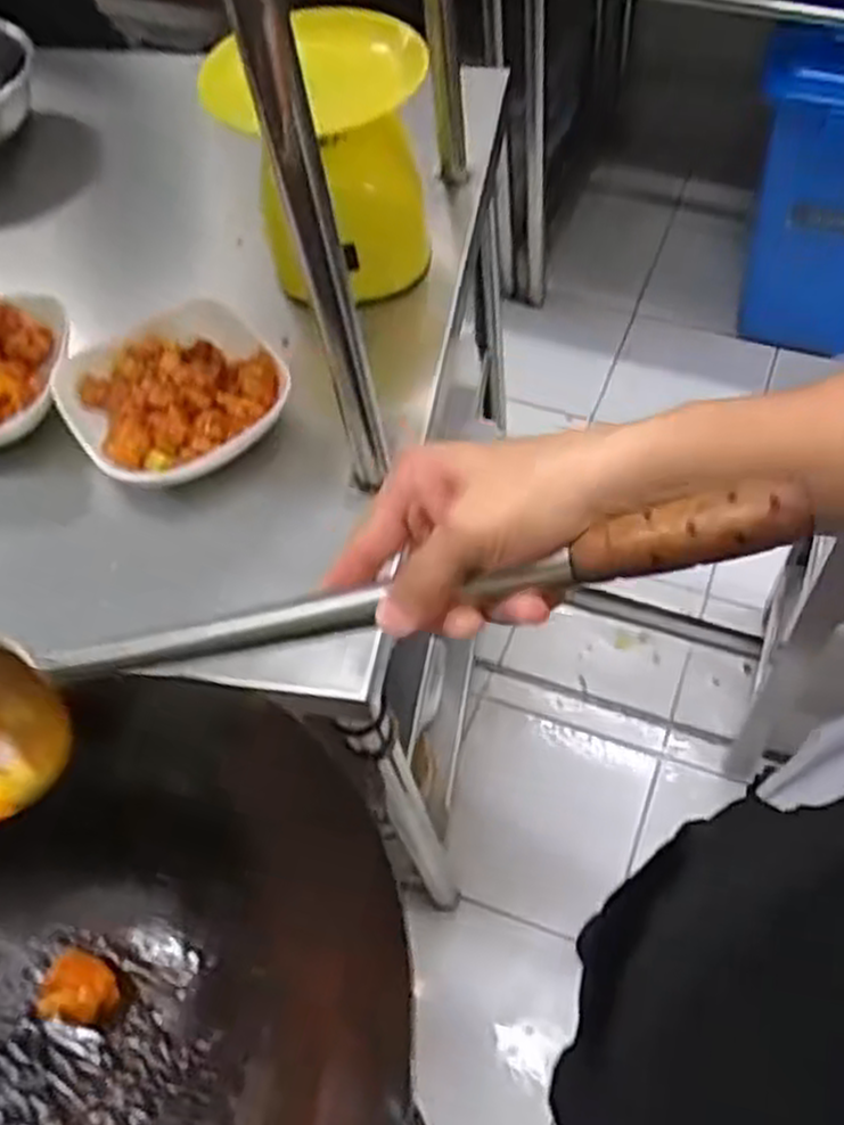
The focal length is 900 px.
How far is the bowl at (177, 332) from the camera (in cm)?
67.2
